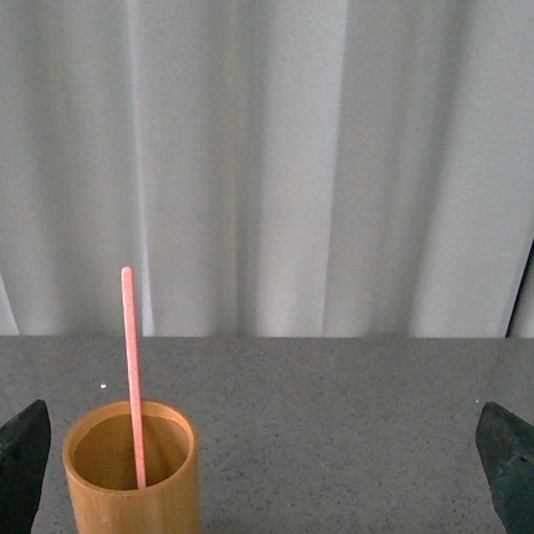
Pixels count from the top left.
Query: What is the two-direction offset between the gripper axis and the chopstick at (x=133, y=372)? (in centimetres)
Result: 5.9cm left, 14.4cm down
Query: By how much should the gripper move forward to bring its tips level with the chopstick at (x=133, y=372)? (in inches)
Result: 7.7in
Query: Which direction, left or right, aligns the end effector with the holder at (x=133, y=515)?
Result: left
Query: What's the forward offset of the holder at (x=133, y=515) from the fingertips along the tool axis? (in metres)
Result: 0.114m
